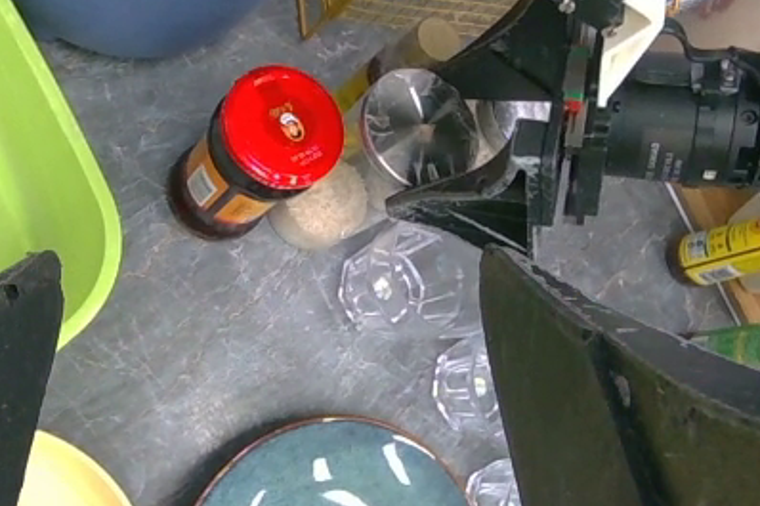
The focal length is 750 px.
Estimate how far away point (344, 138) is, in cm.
39.1
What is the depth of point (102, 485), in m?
0.40
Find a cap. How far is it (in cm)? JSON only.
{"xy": [281, 123], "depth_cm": 38.1}
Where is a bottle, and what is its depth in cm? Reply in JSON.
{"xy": [732, 251], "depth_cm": 58.3}
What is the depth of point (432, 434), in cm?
50.5
